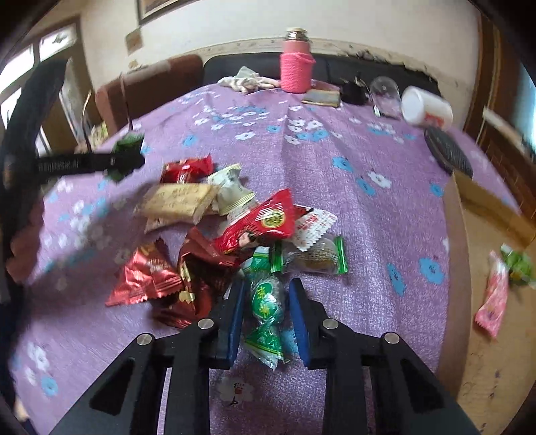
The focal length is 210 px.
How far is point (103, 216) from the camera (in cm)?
18.6
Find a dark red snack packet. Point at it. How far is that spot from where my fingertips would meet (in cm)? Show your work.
Where the fingertips would meet: pixel (266, 287), depth ≈ 12.9 cm
Dark red snack packet: pixel (270, 221), depth ≈ 12.3 cm
Forward = object depth - fingertip depth = 12.3 - 12.9 = -0.6 cm
Right of the fingertips ≈ 0.2 cm
Down from the fingertips ≈ -4.2 cm
Straight-line distance = √(forward² + right² + down²) = √((-0.6)² + 0.2² + (-4.2)²) = 4.2 cm
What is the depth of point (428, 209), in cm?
16.4
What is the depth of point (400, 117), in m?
0.331
